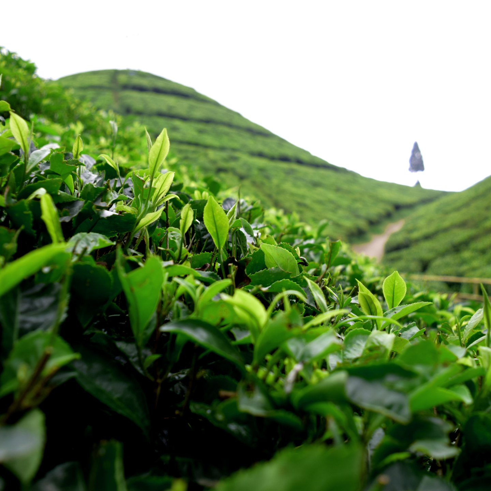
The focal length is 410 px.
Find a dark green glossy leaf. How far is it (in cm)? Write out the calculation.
Location: (111, 386)
Endpoints: (77, 350), (149, 421)
Size in the image = √((149 − 77)² + (421 − 350)²) = 101 px
Actual size ≈ 6.8 cm
Depth = focal length × actual size ÷ size in the image = 410 × 6.8 ÷ 101 = 27.6 cm
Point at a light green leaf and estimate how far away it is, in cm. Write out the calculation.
Location: (142, 293)
Endpoints: (142, 345), (147, 259)
Size in the image = √((147 − 142)² + (345 − 259)²) = 86 px
Actual size ≈ 5.8 cm
Depth = focal length × actual size ÷ size in the image = 410 × 5.8 ÷ 86 = 27.7 cm
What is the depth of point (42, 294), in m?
0.28
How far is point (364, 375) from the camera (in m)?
0.27
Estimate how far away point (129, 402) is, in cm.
27.7
